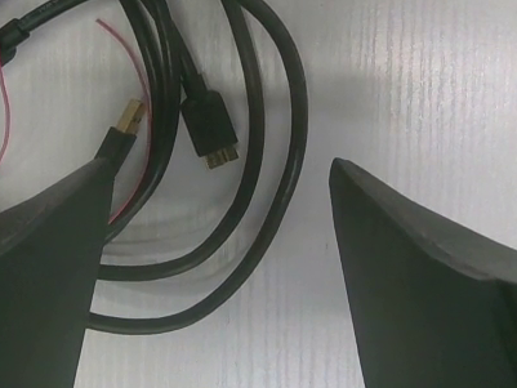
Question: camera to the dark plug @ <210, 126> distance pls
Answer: around 17.7 cm

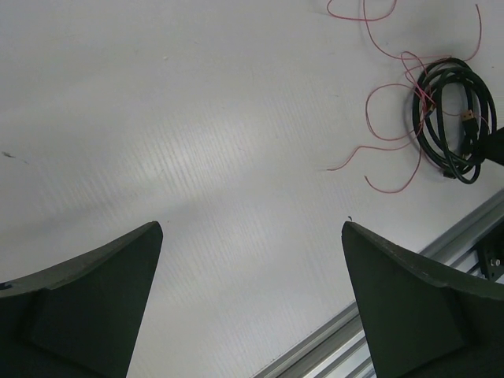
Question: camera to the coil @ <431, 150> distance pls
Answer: around 38.4 cm

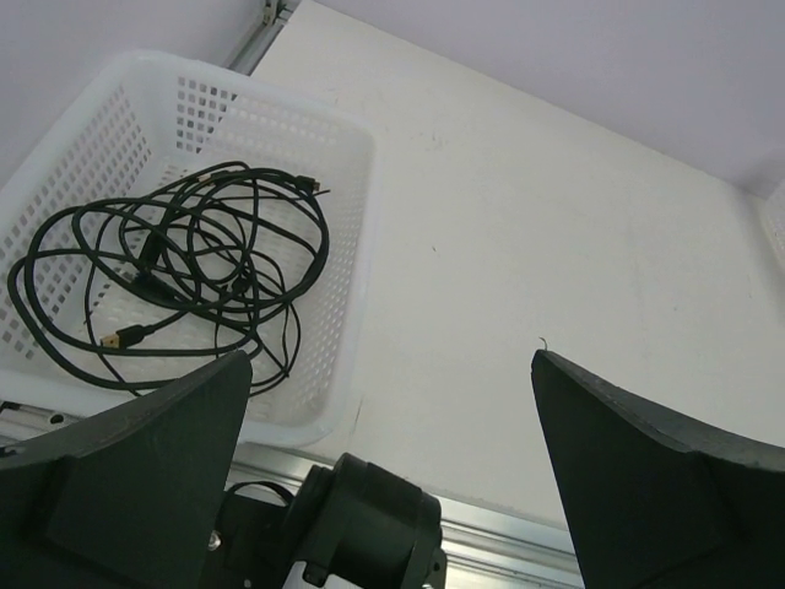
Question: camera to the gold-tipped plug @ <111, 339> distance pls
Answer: around 37.6 cm

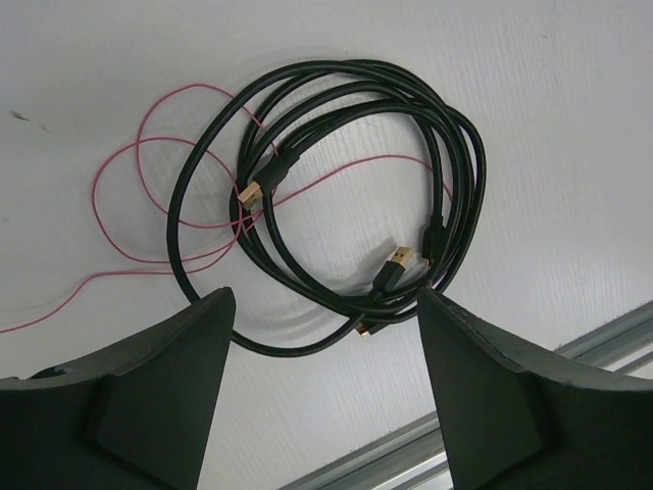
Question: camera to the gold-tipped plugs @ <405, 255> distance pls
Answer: around 24.2 cm

